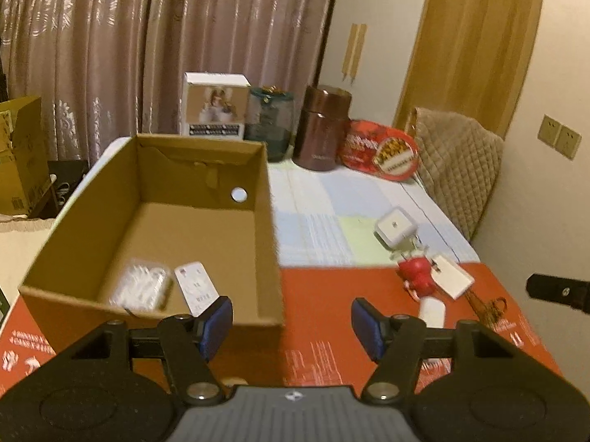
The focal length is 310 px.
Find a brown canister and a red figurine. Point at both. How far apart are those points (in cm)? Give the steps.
Brown canister: pixel (322, 127), depth ~ 66.3 cm
Red figurine: pixel (417, 277), depth ~ 42.9 cm
Gap across the image ~ 32.2 cm
Depth gap = 66.3 - 42.9 = 23.4 cm
Straight-line distance = sqrt(gap across the image**2 + depth gap**2) = sqrt(32.2**2 + 23.4**2) = 39.8 cm
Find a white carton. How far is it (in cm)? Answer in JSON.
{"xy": [215, 105], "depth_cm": 58.3}
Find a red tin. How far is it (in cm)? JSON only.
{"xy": [380, 154], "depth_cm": 73.3}
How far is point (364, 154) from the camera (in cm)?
74.2
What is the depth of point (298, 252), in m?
0.471
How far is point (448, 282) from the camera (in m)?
0.465
